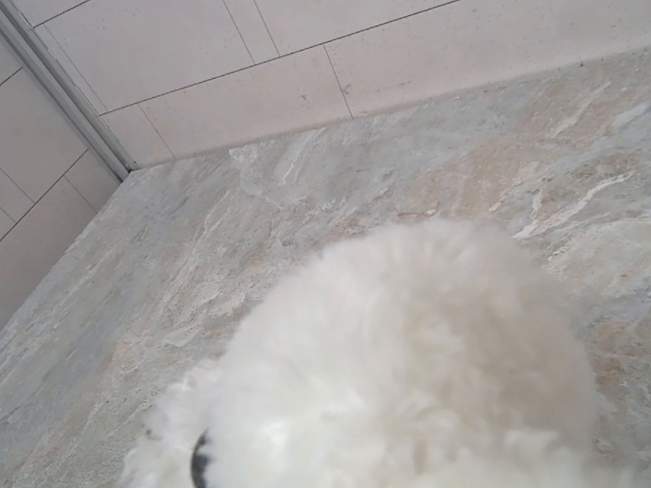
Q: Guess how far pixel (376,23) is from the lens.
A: Roughly 57.3 centimeters
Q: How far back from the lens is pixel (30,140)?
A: Roughly 75.8 centimeters
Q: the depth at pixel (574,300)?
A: Roughly 30.3 centimeters
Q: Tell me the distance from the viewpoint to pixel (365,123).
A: Roughly 58.8 centimeters
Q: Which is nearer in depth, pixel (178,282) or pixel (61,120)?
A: Pixel (178,282)
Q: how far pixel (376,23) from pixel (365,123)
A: Roughly 9.5 centimeters
